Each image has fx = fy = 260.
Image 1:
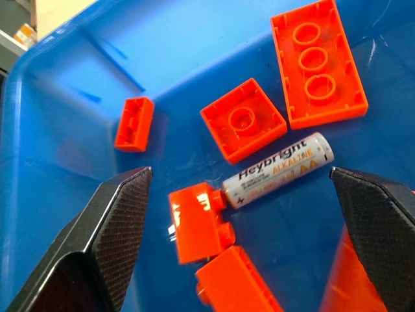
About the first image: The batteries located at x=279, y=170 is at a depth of 4.9 inches.
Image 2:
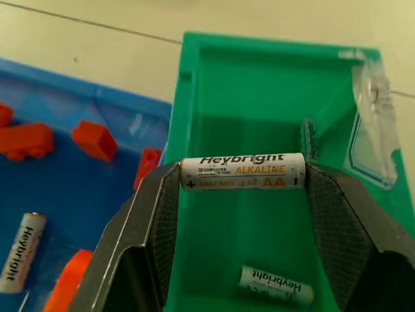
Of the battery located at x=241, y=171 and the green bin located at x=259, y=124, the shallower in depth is the battery.
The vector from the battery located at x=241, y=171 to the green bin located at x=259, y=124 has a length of 4.8 inches.
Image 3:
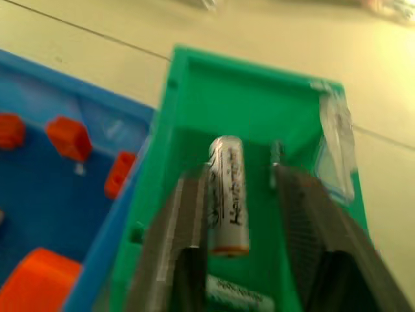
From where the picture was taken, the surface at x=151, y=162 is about 5.0 inches away.
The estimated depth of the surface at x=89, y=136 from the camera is 7.8 inches.
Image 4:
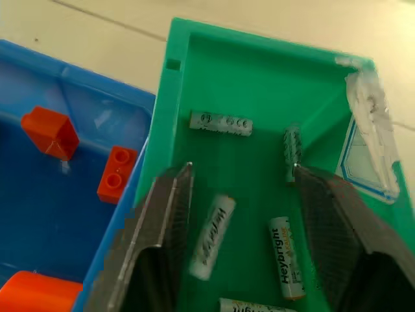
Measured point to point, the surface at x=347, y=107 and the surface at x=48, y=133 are 6.7 inches apart.
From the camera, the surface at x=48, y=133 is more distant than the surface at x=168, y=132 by 1.4 inches.
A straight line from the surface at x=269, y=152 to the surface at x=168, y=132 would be 4.2 inches long.
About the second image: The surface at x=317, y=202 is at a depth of 3.3 inches.
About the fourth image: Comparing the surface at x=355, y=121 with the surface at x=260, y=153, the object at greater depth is the surface at x=260, y=153.
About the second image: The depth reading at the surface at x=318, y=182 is 3.3 inches.
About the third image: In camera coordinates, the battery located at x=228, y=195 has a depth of 4.0 inches.
